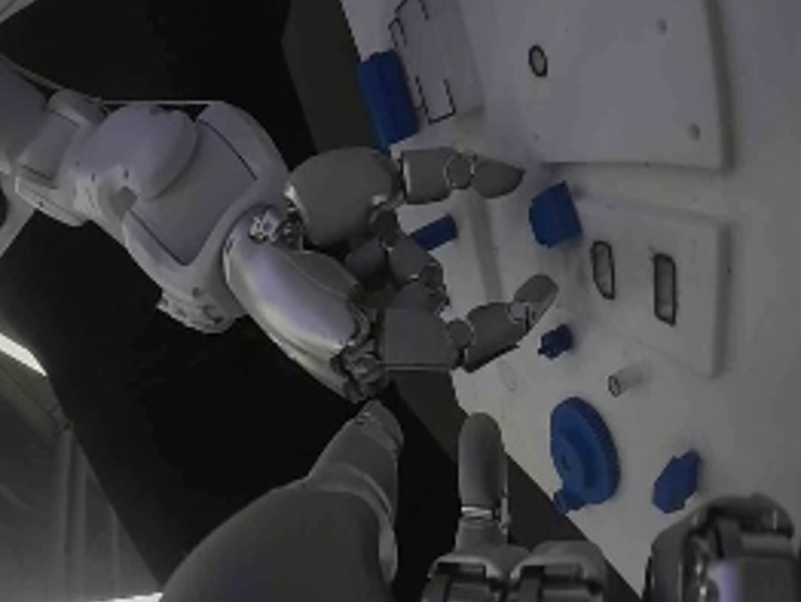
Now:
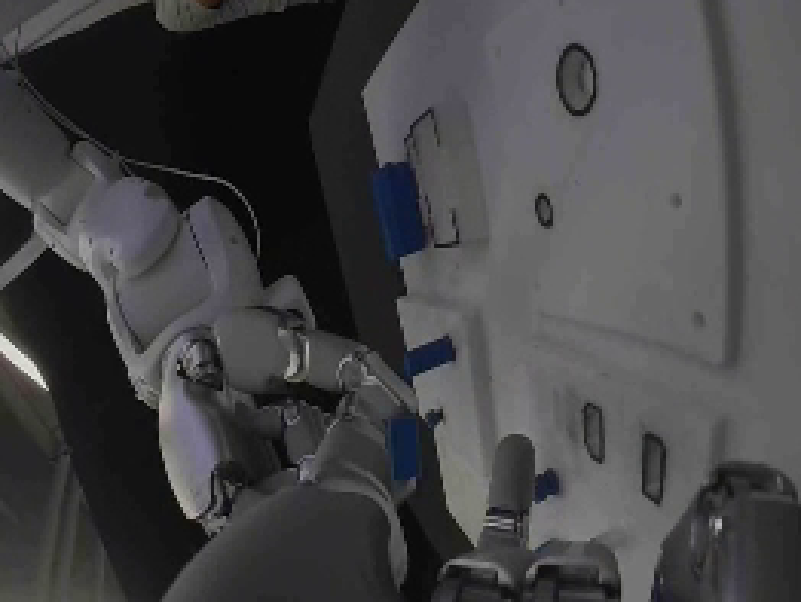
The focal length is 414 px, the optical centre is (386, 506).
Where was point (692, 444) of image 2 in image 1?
[700, 256]
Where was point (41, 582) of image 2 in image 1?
[57, 561]
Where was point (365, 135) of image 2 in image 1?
[345, 35]
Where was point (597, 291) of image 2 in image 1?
[596, 127]
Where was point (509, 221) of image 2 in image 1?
[503, 79]
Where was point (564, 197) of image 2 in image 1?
[556, 44]
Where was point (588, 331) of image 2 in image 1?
[590, 172]
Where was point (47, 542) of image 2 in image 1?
[59, 520]
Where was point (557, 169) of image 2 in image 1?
[548, 20]
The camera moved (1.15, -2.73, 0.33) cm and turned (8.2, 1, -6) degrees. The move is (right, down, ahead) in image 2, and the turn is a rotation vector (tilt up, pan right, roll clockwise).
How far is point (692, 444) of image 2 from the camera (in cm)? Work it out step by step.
Same point in image 1: (700, 256)
Lens distortion: too large to triangulate
Depth by eye ~ 12.2 cm
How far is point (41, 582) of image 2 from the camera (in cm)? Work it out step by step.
Same point in image 1: (57, 561)
Lens distortion: too large to triangulate
Depth by eye ~ 206.1 cm
